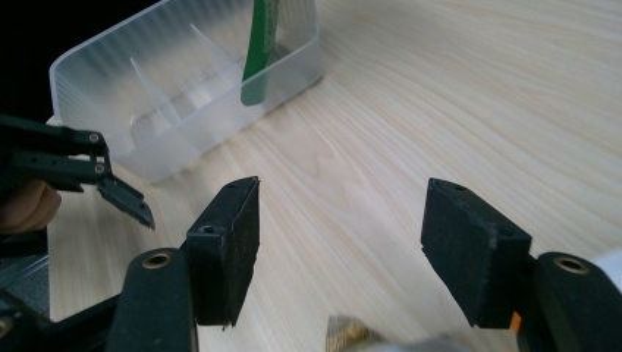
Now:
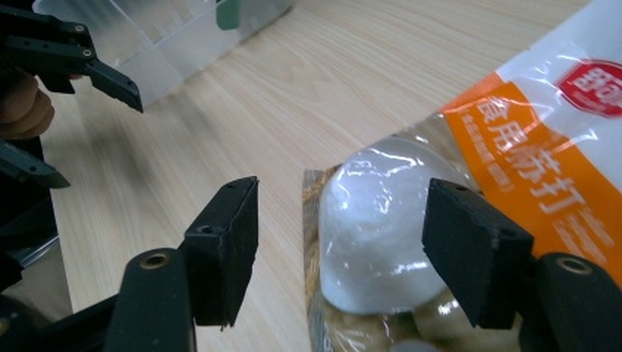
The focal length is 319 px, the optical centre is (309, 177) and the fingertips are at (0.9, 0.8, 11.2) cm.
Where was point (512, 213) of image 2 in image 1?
out of view
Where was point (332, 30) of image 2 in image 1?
[366, 115]
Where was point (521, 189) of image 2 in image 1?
out of view
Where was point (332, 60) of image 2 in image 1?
[365, 157]
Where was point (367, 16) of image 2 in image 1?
[404, 103]
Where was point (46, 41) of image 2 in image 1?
[55, 156]
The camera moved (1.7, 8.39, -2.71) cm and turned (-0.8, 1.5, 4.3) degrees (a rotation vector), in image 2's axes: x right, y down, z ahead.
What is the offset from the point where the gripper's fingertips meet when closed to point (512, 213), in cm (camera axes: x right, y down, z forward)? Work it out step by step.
In image 1: out of view, so can't triangulate
Estimated depth ~ 12.1 cm
Right of the camera = (x - centre x) * depth / focal length = (512 - 309) * 12.1 / 319 = 7.7 cm
Down from the camera = (y - centre y) * depth / focal length = (213 - 177) * 12.1 / 319 = 1.4 cm
Offset = (right, down, depth) - fingertips = (7.7, 1.4, 12.1) - (0.9, 0.8, 11.2) = (6.8, 0.6, 0.9) cm
If I closed now, would that point be between the fingertips? no
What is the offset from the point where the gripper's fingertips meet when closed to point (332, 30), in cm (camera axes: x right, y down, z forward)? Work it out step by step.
In image 1: (366, 115)
Lens distortion: small
Without the rotation = (366, 115) rotated by (0.8, -1.5, -4.3) degrees = (353, 107)
Parallax in y = 107 - 30 = 77 px
Pixels from centre = 107 - 177 = -70 px
Depth = (focal length * move down - pixels from centre * move ahead) / parallax = (319 * 8.39 - (-70) * (-2.71)) / 77 = (2676.41 - 189.7) / 77 = 2486.71 / 77 = 32.3 cm
Right of the camera = (x - centre x) * depth / focal length = (332 - 309) * 32.3 / 319 = 2.3 cm
Down from the camera = (y - centre y) * depth / focal length = (30 - 177) * 32.3 / 319 = -14.9 cm
Offset = (right, down, depth) - fingertips = (2.3, -14.9, 32.3) - (0.9, 0.8, 11.2) = (1.4, -15.7, 21.1) cm
If I closed now, would that point be between the fingertips? no
